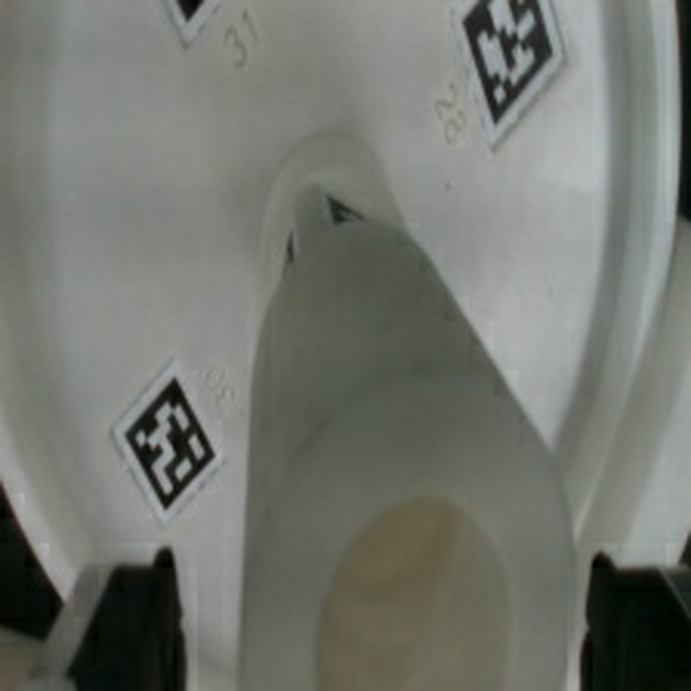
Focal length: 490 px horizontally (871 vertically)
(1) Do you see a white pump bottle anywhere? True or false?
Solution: False.
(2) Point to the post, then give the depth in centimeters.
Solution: (396,464), 5.4 cm
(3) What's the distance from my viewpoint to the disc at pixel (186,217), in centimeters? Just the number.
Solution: 13.7
